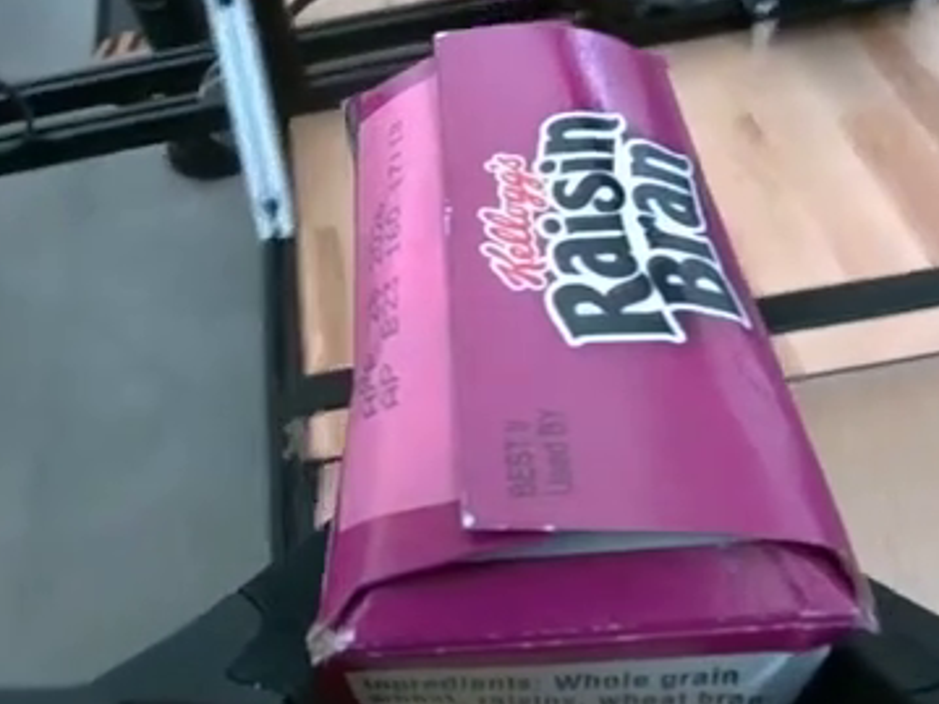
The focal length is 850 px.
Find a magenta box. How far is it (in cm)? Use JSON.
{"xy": [568, 349], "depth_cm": 7.3}
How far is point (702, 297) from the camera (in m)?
0.079
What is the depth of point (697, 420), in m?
0.070
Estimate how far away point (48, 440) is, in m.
1.527
